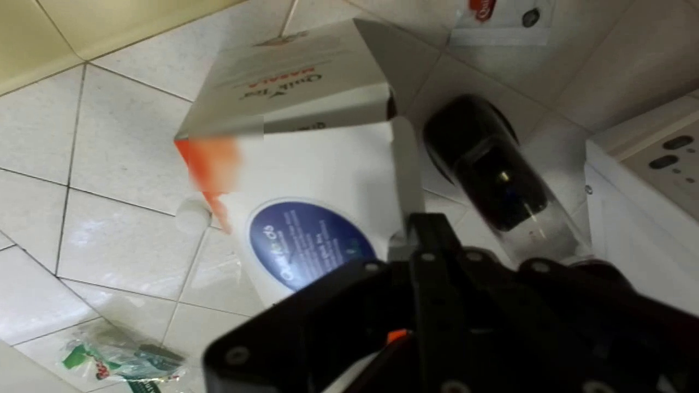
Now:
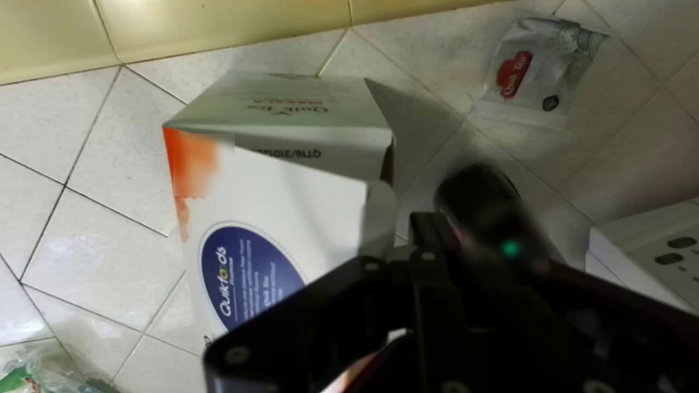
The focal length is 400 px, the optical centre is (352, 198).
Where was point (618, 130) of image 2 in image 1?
[608, 32]
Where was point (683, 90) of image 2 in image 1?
out of view
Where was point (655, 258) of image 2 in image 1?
[649, 164]
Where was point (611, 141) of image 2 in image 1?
[601, 46]
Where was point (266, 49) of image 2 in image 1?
[223, 18]
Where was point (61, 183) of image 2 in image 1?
[64, 185]
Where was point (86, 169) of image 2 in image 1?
[83, 168]
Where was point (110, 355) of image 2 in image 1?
[154, 324]
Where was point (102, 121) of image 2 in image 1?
[83, 120]
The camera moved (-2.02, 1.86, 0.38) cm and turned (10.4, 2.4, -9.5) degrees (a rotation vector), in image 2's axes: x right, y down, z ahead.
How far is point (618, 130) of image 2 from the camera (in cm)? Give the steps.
In image 1: (608, 32)
Lens distortion: small
Corrected for the turn = (608, 32) rotated by (-10.4, -2.4, 9.5) degrees = (590, 154)
Disparity in x = 590 - 618 = -28 px
Pixels from centre = 590 - 352 = 238 px
Depth = (focal length * move right - pixels from centre * move ahead) / disparity = (400 * (-2.02) - 238 * 0.38) / (-28) = (-808 - 90.44) / (-28) = -898.44 / (-28) = 32.1 cm
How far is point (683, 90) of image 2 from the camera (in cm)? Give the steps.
In image 1: out of view, so can't triangulate
Depth: about 30.7 cm
